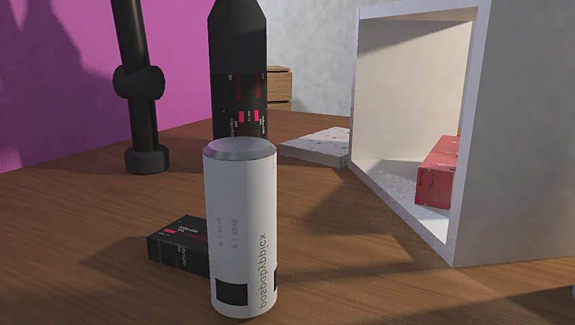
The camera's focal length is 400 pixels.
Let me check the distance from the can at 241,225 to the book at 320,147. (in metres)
approximately 0.446m

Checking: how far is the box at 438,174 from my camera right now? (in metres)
approximately 0.464m

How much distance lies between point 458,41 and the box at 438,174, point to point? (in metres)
approximately 0.277m

